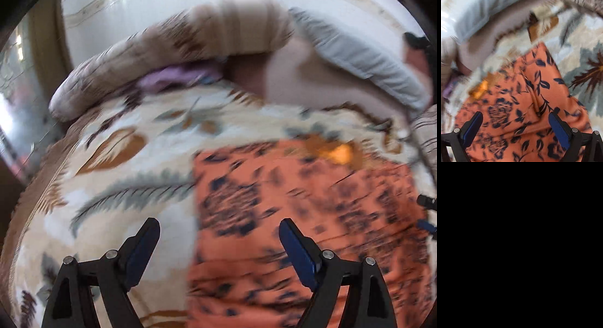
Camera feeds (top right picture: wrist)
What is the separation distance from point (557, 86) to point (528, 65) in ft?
0.281

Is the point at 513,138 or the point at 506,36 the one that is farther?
the point at 506,36

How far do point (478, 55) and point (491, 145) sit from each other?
414 millimetres

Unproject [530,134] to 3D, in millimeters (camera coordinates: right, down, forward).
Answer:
(16, 96, 137)

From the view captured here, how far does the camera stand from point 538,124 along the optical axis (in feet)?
0.436

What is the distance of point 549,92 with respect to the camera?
0.468ft

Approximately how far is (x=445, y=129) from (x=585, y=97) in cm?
84.6

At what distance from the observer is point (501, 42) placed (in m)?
0.358

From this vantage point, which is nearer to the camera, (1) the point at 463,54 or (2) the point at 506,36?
(2) the point at 506,36

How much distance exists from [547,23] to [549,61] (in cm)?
21.0

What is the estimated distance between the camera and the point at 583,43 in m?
0.153

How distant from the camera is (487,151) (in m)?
0.155

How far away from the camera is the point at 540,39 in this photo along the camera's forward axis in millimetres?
251

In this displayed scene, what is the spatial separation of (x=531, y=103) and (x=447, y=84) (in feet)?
1.973

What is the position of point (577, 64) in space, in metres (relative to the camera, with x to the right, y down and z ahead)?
(0.112, -0.034, 0.147)

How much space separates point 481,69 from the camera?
1.273 feet

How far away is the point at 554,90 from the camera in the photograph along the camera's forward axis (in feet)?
0.454

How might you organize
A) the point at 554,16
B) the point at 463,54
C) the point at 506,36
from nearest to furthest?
1. the point at 554,16
2. the point at 506,36
3. the point at 463,54

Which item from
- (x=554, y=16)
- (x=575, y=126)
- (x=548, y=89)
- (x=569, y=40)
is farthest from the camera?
(x=554, y=16)

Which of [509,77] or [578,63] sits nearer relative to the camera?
[578,63]

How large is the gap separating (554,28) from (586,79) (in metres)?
0.204

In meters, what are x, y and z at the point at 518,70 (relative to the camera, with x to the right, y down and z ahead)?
(-0.008, -0.026, 0.209)

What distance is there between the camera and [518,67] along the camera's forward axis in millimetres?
216
